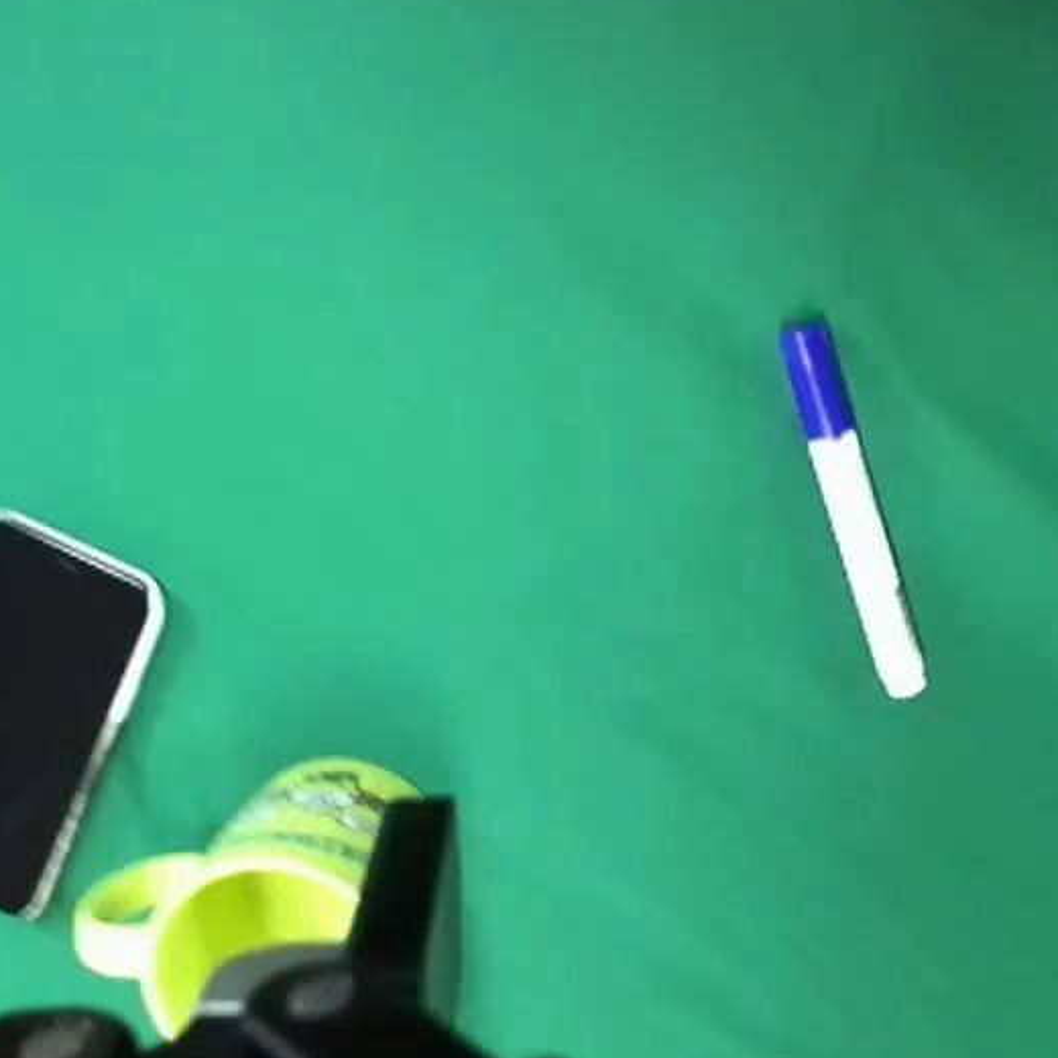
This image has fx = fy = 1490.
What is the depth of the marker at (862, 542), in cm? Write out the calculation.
True size ≈ 13.1 cm
Opposite edges: (799, 324), (907, 696)
Apparent size = √((907 - 799)² + (696 - 324)²) = 387 px
Depth = focal length · true size / apparent size = 1490 · 13.1 / 387 = 50.4 cm
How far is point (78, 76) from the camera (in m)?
0.48
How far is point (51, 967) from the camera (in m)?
0.58
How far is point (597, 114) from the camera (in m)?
0.48
